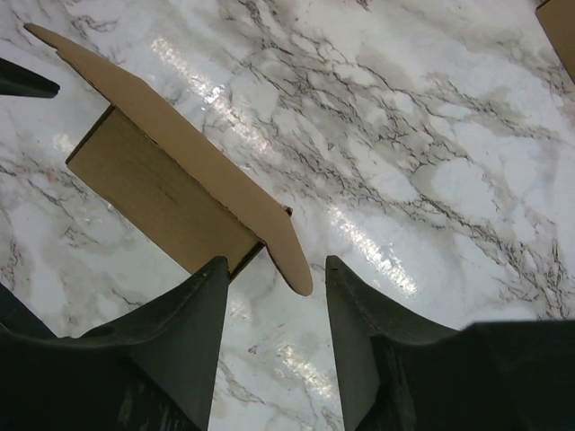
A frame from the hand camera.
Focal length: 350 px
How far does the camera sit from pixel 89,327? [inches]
11.5 inches
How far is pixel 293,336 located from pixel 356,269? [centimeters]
7.8 centimeters
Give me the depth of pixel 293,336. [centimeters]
29.9 centimeters
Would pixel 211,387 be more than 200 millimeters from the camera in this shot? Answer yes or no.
no
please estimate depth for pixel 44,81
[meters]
0.154 meters
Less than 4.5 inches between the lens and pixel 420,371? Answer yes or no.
yes
